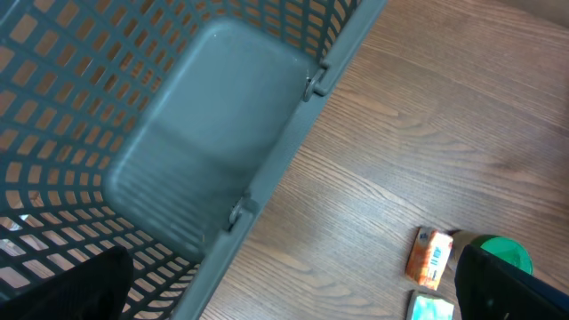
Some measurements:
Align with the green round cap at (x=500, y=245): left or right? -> The answer is right.
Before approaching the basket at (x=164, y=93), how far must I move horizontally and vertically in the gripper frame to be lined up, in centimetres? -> To center the basket at (x=164, y=93) on the tool axis, the gripper moves 19.5 cm left and 3.5 cm down.
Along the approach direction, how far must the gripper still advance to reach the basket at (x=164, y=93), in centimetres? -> Roughly 39.3 cm.
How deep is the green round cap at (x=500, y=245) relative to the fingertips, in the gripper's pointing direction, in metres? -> Something like 0.198 m.
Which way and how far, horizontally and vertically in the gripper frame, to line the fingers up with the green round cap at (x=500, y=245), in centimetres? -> It's 26.3 cm right and 17.4 cm down in the gripper's frame.
